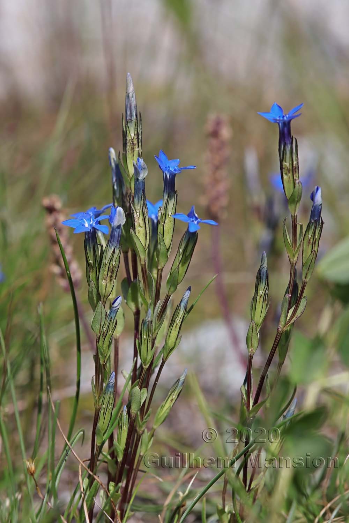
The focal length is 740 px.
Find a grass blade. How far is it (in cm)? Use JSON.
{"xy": [78, 339], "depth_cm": 16.3}
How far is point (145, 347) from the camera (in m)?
0.153
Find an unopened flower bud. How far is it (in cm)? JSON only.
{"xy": [132, 128], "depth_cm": 15.7}
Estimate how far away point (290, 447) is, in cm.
18.4
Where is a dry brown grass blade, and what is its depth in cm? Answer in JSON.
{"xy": [76, 456], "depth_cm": 16.0}
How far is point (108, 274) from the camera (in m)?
0.150
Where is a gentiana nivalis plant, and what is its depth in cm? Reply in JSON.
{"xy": [141, 300], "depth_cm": 16.1}
